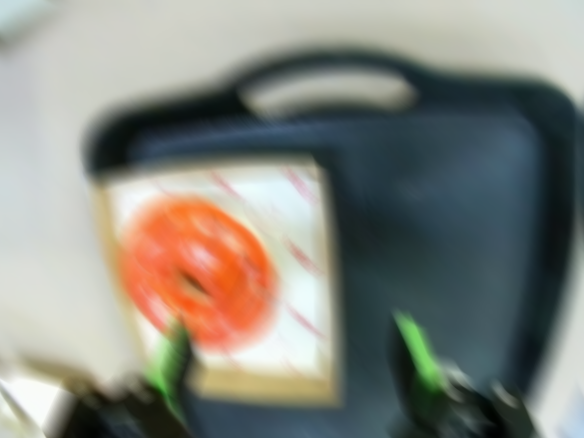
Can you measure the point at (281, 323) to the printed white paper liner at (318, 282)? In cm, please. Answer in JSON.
{"answer_cm": 3.7}
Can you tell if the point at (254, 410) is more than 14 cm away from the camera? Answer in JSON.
{"answer": true}
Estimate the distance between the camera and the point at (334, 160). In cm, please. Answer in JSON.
{"answer_cm": 19.6}
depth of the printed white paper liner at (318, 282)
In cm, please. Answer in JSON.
{"answer_cm": 20.3}
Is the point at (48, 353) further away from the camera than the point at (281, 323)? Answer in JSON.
{"answer": true}
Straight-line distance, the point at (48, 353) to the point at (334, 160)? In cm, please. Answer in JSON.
{"answer_cm": 33.6}
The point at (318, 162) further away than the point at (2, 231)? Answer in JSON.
{"answer": false}
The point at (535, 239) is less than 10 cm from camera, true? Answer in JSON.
{"answer": false}
